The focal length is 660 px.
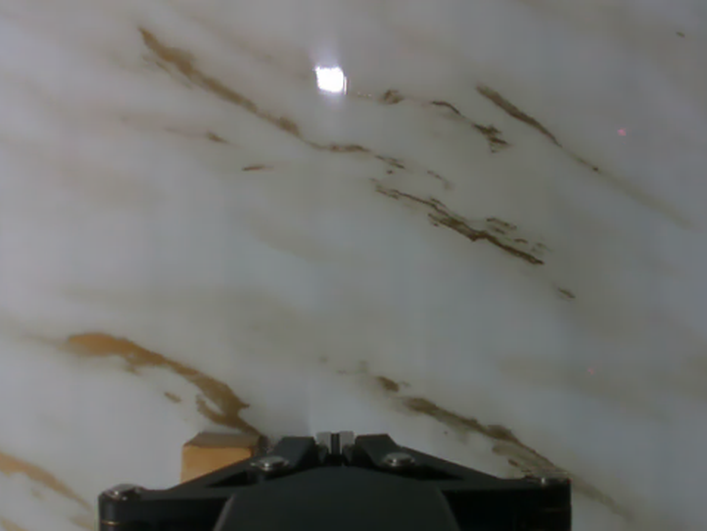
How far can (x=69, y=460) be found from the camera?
0.320 meters

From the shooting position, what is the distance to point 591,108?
1.075ft

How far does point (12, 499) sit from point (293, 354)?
150 mm

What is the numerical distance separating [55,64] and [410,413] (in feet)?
0.808

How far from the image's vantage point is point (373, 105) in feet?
1.080

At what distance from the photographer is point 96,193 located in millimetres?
328

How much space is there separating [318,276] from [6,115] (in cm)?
17.5

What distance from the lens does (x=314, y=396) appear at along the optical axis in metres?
0.320

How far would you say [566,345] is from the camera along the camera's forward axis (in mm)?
320

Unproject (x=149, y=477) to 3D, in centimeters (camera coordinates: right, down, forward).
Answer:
(-9.7, 10.1, 31.9)

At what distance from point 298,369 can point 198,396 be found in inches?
1.96

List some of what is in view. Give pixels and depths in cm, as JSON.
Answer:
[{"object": "block", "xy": [215, 453], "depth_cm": 28.9}]

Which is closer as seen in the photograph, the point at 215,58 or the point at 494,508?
the point at 494,508

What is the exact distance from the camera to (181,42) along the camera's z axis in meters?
0.333

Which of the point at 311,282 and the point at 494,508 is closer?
the point at 494,508

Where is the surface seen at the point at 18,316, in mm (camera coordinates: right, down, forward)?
(-163, 25, 325)

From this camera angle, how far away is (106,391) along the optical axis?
32.2 cm
